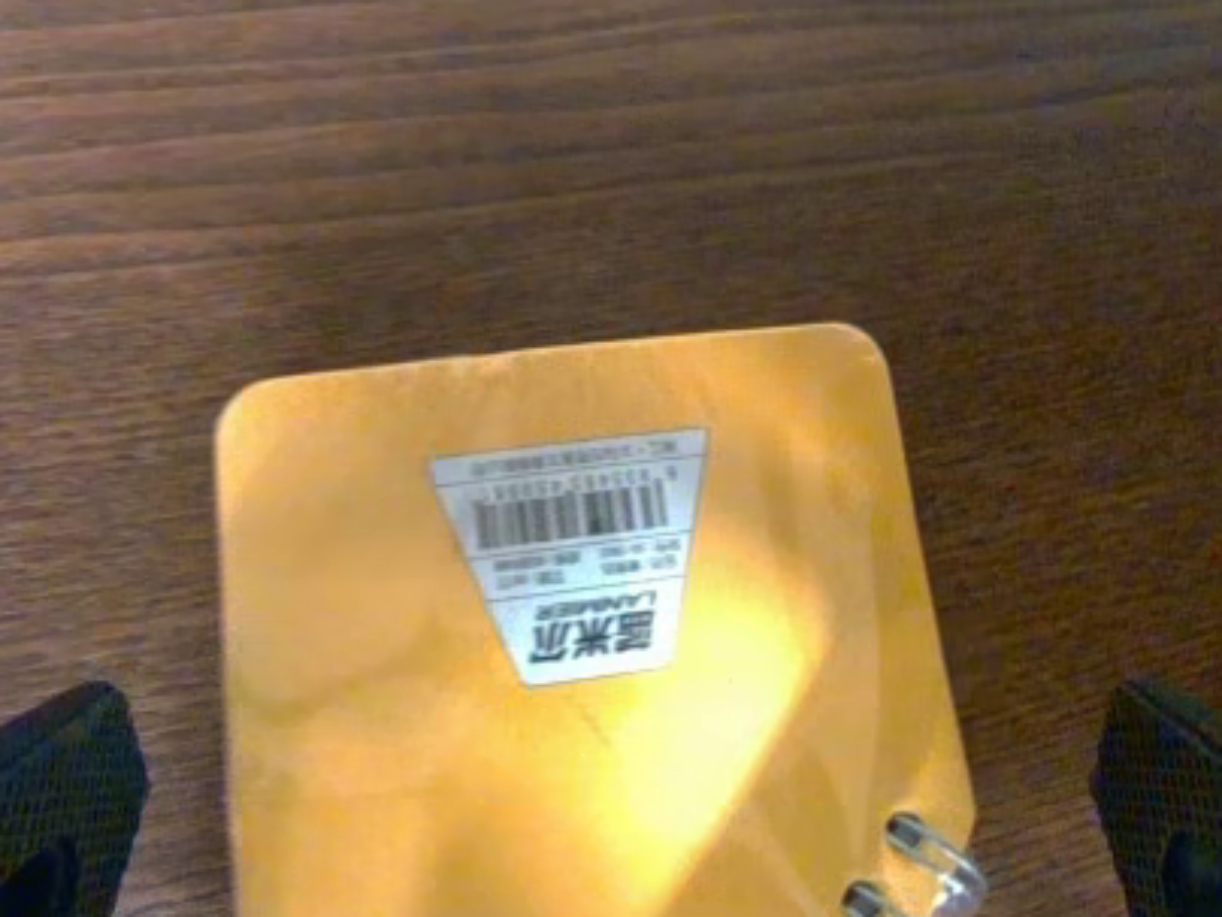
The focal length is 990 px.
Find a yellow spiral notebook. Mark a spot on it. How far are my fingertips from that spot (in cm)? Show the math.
Where the fingertips would meet: pixel (621, 731), depth ≈ 9.5 cm
Yellow spiral notebook: pixel (591, 718), depth ≈ 10.6 cm
Forward = object depth − fingertip depth = 10.6 − 9.5 = 1.1 cm
Right of the fingertips ≈ -0.3 cm
Down from the fingertips ≈ 0.2 cm
Total distance = √(forward² + right² + down²) = √(1.1² + (-0.3)² + 0.2²) = 1.2 cm
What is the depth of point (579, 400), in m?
0.11
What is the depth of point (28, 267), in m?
0.12
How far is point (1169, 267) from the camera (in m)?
0.14
